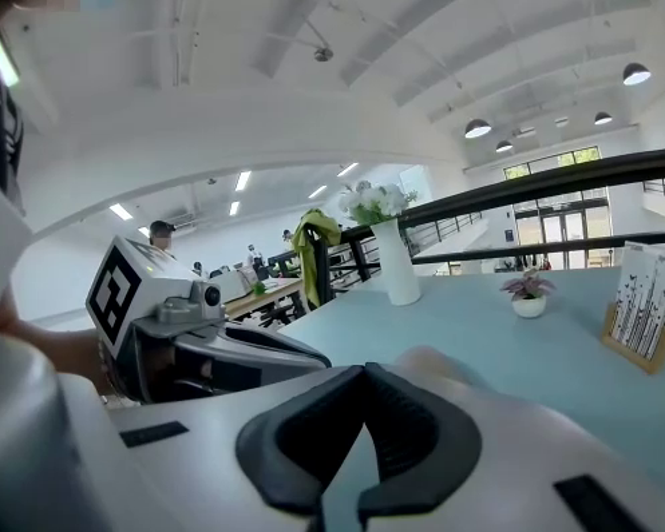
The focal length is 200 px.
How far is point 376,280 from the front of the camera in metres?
0.878

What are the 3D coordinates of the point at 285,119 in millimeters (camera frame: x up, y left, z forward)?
(2105, 745, 2582)

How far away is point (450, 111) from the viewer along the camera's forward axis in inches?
132.66

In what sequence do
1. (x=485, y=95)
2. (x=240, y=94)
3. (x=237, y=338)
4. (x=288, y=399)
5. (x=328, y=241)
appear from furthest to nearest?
1. (x=485, y=95)
2. (x=240, y=94)
3. (x=328, y=241)
4. (x=237, y=338)
5. (x=288, y=399)

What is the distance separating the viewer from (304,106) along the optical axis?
268.7cm

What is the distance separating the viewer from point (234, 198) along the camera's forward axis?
4811 mm

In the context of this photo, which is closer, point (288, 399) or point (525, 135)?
point (288, 399)

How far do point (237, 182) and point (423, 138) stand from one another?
4364 millimetres

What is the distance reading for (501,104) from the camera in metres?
2.892

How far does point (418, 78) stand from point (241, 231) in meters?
5.136

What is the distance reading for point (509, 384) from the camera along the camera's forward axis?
173 mm

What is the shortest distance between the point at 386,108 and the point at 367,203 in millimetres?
4361

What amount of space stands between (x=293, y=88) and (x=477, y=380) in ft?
12.443

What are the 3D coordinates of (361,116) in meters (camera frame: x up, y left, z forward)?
(2.743, -0.451, 3.192)

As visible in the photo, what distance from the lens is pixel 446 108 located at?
3424 millimetres

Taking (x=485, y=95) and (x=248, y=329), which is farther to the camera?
(x=485, y=95)

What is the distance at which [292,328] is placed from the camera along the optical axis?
653 millimetres

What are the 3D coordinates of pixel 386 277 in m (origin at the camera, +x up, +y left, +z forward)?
(-0.032, -0.147, 0.546)

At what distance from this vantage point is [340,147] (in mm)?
3049

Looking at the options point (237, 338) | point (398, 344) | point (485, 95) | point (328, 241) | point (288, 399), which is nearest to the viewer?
point (288, 399)

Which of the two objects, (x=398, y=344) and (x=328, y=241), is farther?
(x=328, y=241)

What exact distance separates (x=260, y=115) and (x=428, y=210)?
2882 millimetres

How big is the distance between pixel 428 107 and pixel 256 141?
12.443 ft
